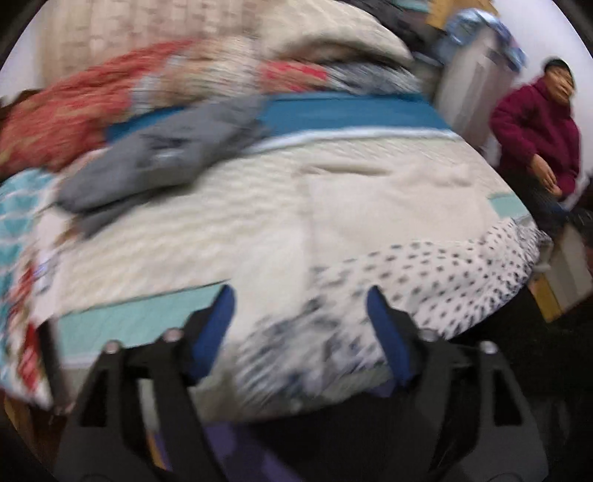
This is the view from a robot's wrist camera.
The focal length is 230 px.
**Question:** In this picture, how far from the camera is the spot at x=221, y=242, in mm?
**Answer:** About 336 millimeters.

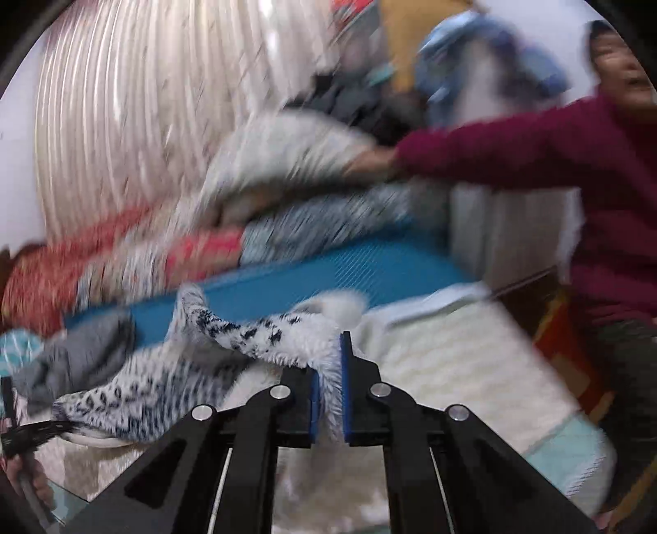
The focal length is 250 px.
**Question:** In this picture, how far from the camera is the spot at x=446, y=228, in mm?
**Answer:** About 636 millimeters.

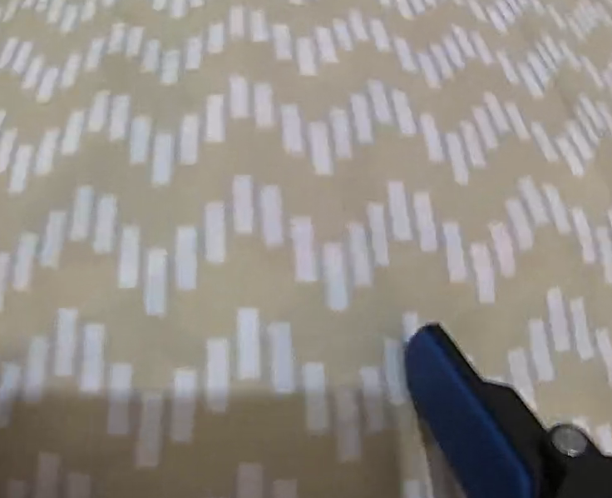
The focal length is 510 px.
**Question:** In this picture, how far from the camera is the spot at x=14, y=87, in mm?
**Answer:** About 134 millimeters.

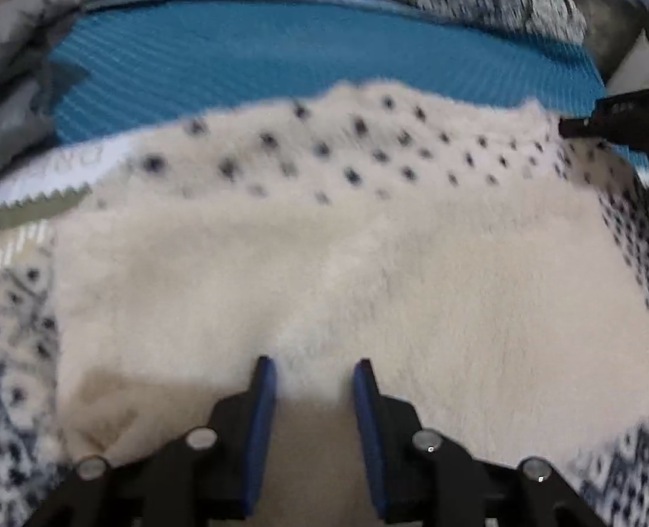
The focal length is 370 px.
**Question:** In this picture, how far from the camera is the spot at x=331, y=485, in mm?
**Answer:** About 103 millimeters.

